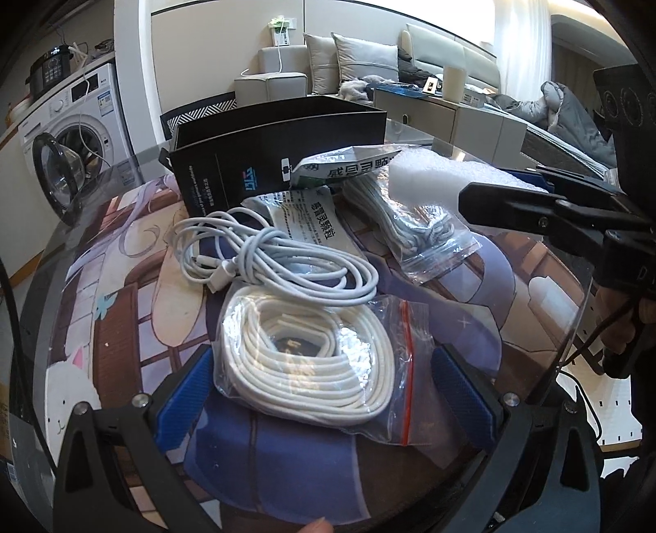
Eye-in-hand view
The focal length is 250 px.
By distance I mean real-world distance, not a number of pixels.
The direct distance between the spot at (206, 201) and the spot at (345, 382) works out to 15.0 centimetres.
Seen from the camera, the spot at (345, 382) lies at a depth of 9.2 centimetres.
The estimated depth of the spot at (206, 201) from the camera is 16.1 centimetres.
From the spot at (365, 378) to the spot at (168, 286) it is 13.7 centimetres.
Of the spot at (500, 341) and the spot at (527, 220), nearest the camera position is the spot at (527, 220).
The spot at (318, 197) is more remote from the camera than the spot at (365, 378) by 8.8 centimetres.
Relative to the camera, the spot at (168, 286) sits at a depth of 14.6 centimetres.
